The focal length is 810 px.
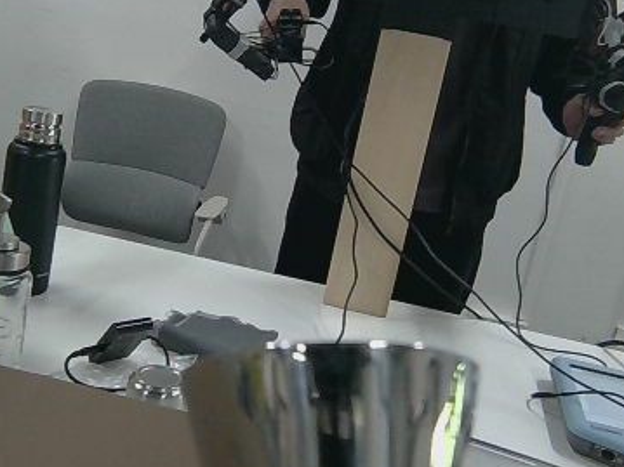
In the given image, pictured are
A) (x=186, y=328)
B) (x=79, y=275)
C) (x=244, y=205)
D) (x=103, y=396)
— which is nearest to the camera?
(x=103, y=396)

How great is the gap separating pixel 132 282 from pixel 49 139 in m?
0.248

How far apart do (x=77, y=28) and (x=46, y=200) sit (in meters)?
1.641

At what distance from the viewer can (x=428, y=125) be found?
110.8 cm

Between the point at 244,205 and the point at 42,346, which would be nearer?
the point at 42,346

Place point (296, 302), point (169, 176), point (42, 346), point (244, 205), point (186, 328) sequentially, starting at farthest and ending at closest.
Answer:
point (244, 205) > point (169, 176) > point (296, 302) > point (186, 328) > point (42, 346)

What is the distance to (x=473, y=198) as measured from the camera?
1390mm

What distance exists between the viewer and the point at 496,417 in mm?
924

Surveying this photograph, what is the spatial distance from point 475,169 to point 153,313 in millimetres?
629

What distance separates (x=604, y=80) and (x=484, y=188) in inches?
11.66

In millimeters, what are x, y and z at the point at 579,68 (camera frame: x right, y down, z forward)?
(407, -252, 1253)

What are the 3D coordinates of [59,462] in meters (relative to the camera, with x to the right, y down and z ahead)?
(-0.149, 0.136, 0.475)

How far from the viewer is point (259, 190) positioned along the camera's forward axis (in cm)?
247.4

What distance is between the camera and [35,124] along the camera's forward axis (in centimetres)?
92.3

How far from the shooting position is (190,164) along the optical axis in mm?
2310

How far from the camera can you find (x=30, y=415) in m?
0.518

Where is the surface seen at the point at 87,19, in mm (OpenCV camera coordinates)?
(-681, -650, 2403)

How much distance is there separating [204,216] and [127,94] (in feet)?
1.537

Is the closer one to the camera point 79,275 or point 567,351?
point 79,275

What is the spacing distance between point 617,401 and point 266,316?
434 millimetres

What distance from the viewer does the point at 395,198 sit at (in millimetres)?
1130

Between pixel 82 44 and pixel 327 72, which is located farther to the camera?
pixel 82 44

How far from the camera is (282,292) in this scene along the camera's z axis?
118.3 centimetres
